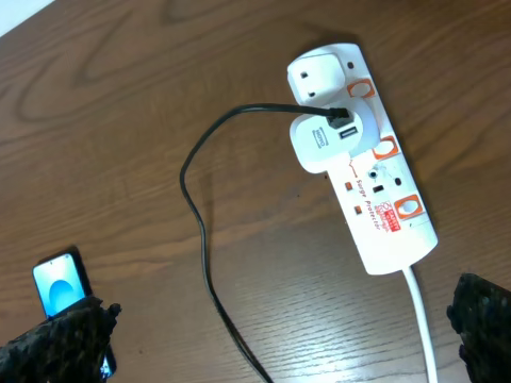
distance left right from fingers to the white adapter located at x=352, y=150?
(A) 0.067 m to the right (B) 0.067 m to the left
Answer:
(A)
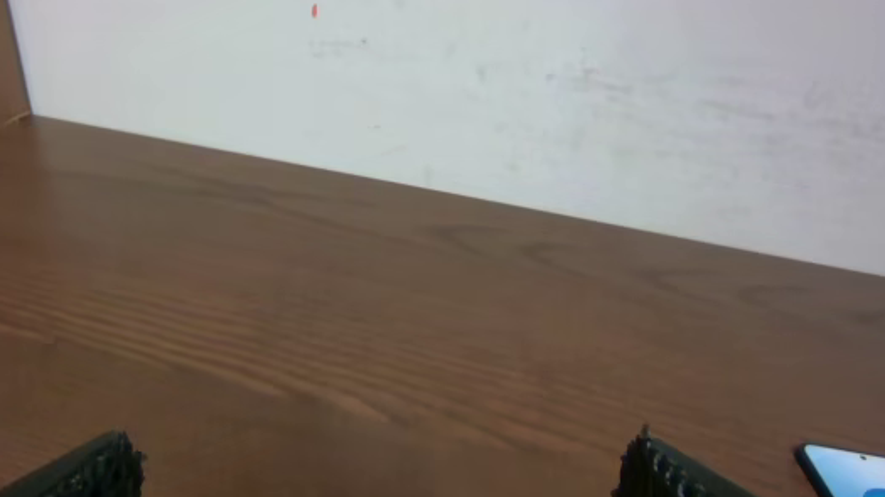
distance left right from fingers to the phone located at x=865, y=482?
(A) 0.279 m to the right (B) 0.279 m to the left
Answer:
(A)
